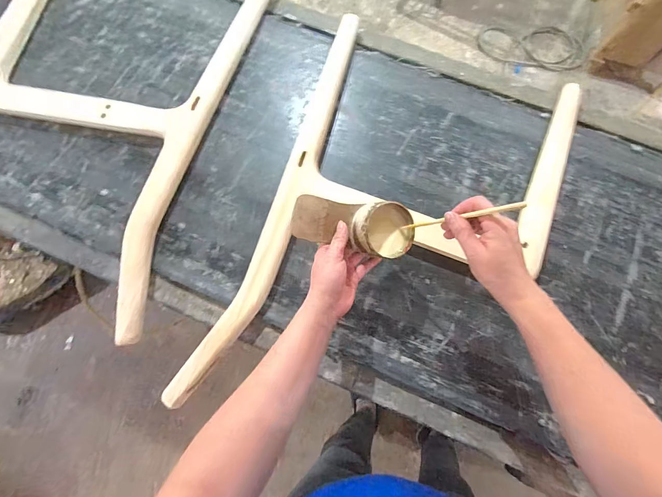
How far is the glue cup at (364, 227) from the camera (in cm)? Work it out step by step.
Endpoints: (293, 212), (414, 234)
Real span ≈ 17.4 cm
Apparent span = √((414 - 293)² + (234 - 212)²) = 123 px
Focal length ≈ 340 px
Distance = focal length × real span / apparent span = 340 × 17.4 / 123 = 48.1 cm
